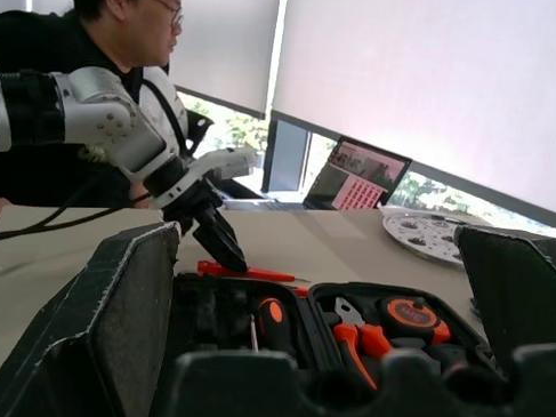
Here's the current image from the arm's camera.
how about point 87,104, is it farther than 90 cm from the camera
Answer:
No
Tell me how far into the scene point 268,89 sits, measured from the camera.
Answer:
Roughly 162.8 cm.
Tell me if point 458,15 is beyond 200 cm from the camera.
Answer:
No
